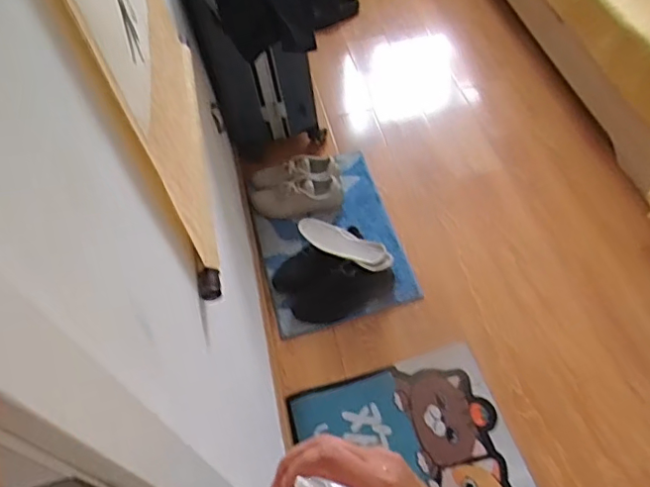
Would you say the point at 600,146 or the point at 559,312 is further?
the point at 600,146

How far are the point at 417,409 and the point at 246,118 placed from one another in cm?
95.7

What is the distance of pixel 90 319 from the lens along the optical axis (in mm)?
393

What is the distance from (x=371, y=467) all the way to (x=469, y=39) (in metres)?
2.164

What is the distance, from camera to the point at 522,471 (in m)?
1.257

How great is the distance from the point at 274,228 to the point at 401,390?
0.645 meters

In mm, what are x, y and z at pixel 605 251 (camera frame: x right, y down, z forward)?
(785, 24, 1534)

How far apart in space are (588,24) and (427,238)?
2.631ft

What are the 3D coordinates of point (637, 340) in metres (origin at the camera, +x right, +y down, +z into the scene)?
(0.820, 0.256, 1.438)

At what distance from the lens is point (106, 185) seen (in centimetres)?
51.5

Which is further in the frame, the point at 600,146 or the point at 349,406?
the point at 600,146

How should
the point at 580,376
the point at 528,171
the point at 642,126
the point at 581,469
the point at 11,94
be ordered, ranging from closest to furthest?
1. the point at 11,94
2. the point at 581,469
3. the point at 580,376
4. the point at 642,126
5. the point at 528,171

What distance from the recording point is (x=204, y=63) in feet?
5.068

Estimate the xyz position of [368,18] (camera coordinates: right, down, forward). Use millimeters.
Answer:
(187, -976, 2417)

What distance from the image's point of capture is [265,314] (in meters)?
1.497

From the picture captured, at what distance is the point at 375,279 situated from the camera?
5.116 ft

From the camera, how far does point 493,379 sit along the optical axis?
1397 millimetres

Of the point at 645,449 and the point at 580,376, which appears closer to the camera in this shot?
the point at 645,449

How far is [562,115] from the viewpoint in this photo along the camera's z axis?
1.899m

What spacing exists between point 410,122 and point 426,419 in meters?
1.074

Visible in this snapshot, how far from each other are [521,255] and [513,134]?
2.083 ft

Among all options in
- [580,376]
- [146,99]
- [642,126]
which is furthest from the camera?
[642,126]

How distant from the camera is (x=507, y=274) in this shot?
1554 millimetres
